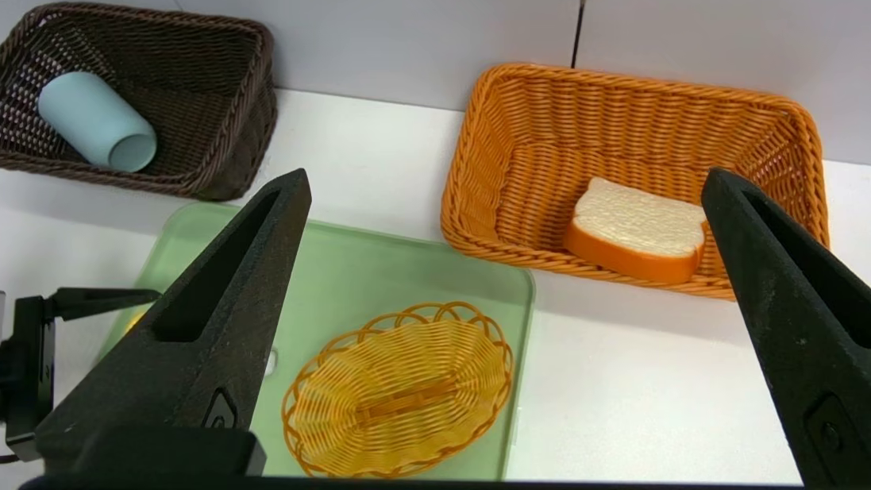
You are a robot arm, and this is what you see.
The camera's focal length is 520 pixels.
In this picture, how far from the camera is the bread slice in cm?
=> 38.0 centimeters.
What would you say the width of the blue-grey cup is in cm?
=> About 6.9 centimeters.
